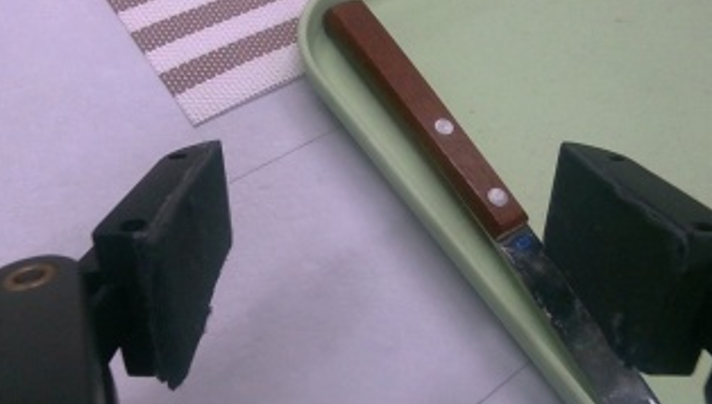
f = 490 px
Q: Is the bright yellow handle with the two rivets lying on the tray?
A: Yes, but it's reddish-brown, not yellow.
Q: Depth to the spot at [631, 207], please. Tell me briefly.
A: About 3.4 inches.
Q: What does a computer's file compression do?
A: It encodes data in a more compact form so that files take up less storage space.
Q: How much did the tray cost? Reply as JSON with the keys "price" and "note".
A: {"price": null, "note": "The photo does not show what the tray cost."}
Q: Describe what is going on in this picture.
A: Two dark gripper jaws reach in from the left and right over a pale surface. Between them, a metal-bladed tool with a reddish-brown riveted handle lies along the edge of a light green tray. Part of a white and brown striped mat shows at the top left.
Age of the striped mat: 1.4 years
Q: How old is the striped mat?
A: The striped mat is 1.4 years old.
